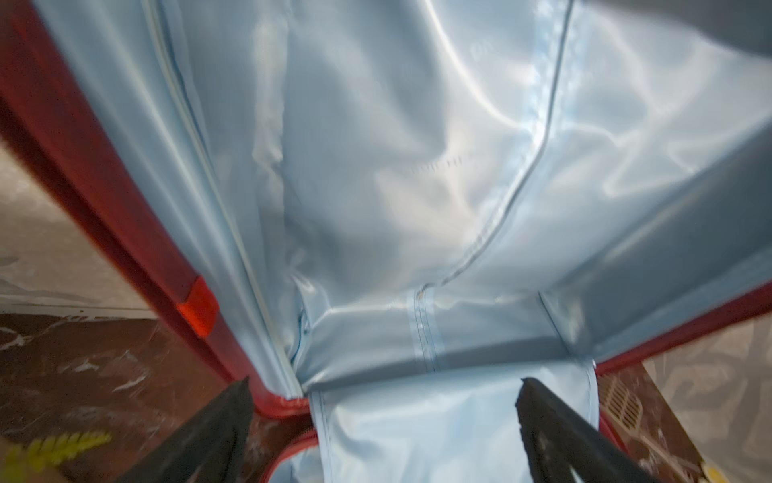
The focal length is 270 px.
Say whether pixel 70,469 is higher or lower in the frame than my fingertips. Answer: lower
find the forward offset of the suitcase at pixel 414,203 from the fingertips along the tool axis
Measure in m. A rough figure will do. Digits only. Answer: 0.12
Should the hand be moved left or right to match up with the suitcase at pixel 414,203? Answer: right
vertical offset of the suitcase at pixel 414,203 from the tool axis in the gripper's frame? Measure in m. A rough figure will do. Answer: 0.02 up
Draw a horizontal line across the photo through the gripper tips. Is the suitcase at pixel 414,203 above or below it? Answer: above
